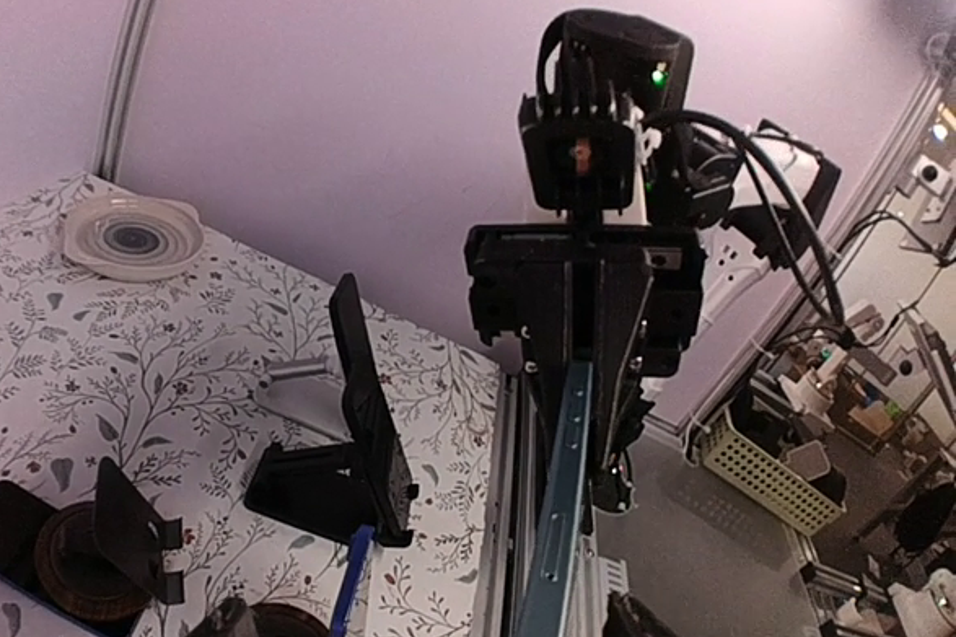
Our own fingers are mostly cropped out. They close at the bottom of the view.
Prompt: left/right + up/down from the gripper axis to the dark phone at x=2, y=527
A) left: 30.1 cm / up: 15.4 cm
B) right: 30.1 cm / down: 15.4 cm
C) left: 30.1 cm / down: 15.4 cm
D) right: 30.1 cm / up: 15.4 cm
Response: C

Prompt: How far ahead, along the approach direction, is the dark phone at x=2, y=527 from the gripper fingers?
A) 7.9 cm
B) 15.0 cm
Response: B

